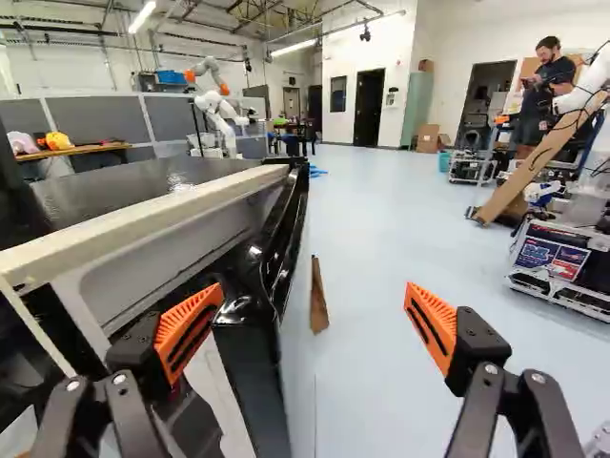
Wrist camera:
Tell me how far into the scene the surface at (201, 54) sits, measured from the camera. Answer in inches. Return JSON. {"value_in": 235.6}
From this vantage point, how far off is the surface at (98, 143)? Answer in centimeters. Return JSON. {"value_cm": 215.7}
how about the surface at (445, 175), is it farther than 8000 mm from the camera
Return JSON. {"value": false}
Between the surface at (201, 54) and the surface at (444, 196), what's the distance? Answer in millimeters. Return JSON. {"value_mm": 7143}
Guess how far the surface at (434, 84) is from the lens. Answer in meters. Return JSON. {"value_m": 6.079}
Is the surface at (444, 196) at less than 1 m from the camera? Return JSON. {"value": false}
